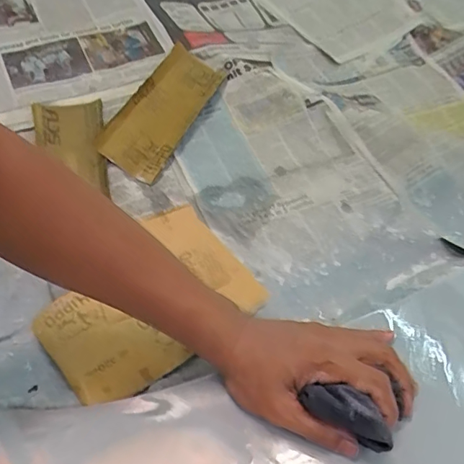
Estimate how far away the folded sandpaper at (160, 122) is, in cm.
64.7
